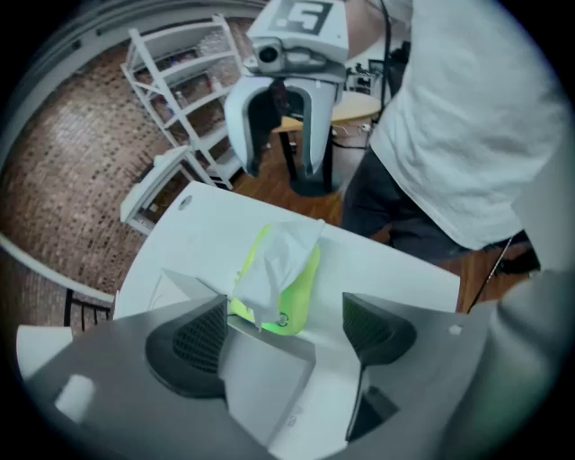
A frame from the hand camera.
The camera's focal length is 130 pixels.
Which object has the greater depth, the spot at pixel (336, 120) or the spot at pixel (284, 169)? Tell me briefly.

That's the spot at pixel (284, 169).

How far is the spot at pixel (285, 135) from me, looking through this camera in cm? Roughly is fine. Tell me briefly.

The depth is 101 cm.

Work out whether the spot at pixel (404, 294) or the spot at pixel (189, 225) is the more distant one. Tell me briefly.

The spot at pixel (189, 225) is deeper.

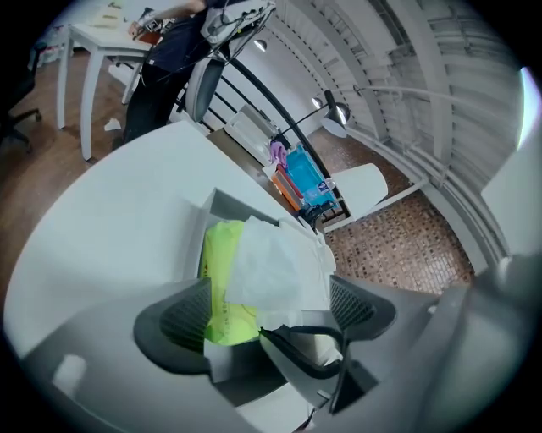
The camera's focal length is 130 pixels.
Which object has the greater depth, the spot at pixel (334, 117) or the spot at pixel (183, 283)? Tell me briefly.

That's the spot at pixel (334, 117).

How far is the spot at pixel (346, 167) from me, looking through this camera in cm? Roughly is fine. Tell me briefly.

The depth is 283 cm.

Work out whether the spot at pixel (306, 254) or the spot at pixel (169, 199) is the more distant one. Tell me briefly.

The spot at pixel (306, 254) is deeper.

